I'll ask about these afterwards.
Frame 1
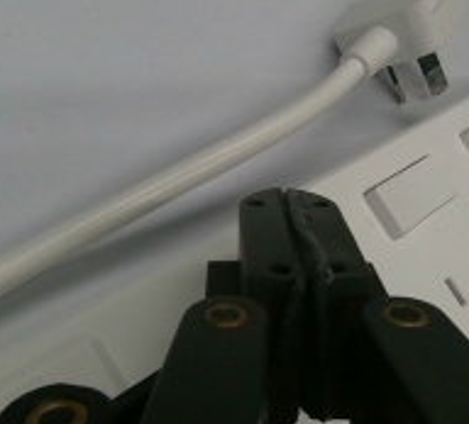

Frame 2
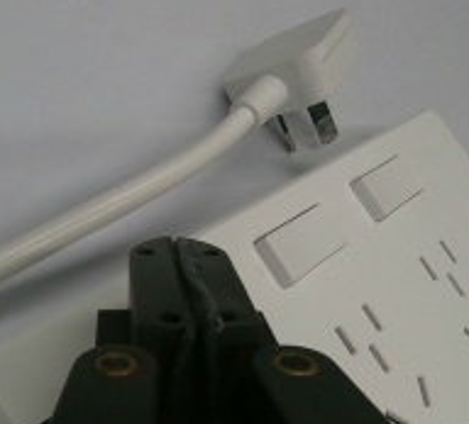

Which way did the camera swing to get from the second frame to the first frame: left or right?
left

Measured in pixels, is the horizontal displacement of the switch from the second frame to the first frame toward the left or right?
right

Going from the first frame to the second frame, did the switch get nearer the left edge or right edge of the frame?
left edge

